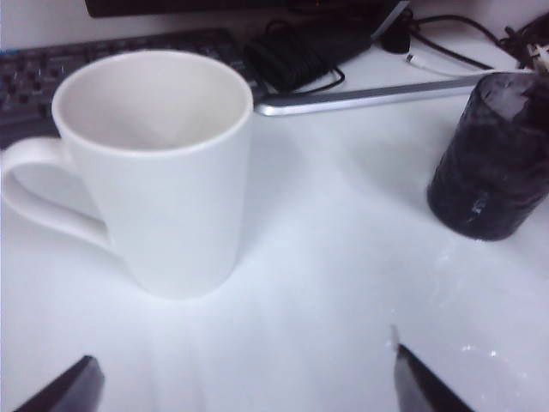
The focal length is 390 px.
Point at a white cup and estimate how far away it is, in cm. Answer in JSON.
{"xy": [153, 124], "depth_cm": 22.0}
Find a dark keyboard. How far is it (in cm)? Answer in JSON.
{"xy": [31, 72], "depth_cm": 35.1}
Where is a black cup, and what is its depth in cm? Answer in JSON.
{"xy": [491, 180], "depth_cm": 25.1}
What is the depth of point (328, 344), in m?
0.228
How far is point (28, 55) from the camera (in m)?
0.372
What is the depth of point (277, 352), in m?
0.223
